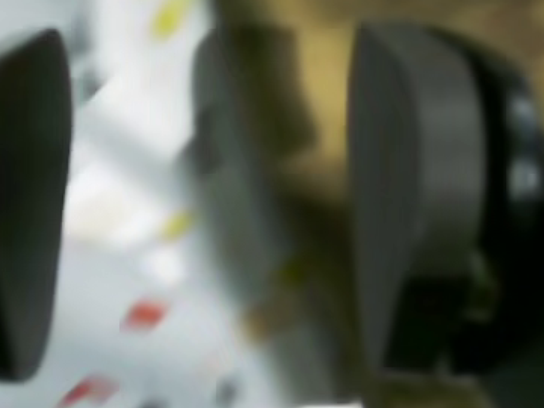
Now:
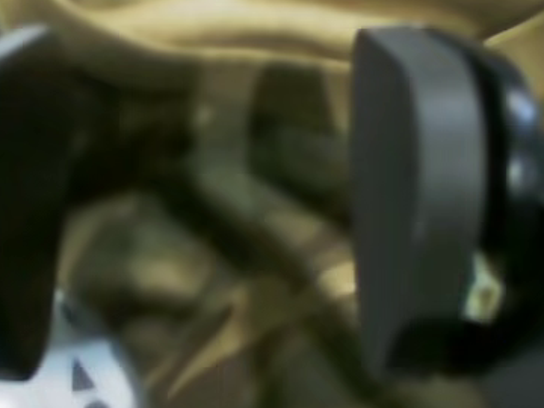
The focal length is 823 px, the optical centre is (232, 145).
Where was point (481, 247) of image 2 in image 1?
on the gripper
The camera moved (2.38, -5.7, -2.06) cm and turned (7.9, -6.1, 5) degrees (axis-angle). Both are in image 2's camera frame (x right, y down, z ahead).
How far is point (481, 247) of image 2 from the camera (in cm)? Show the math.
Same point in image 1: it moves with the camera, so can't triangulate
Estimated depth ~ 8.7 cm
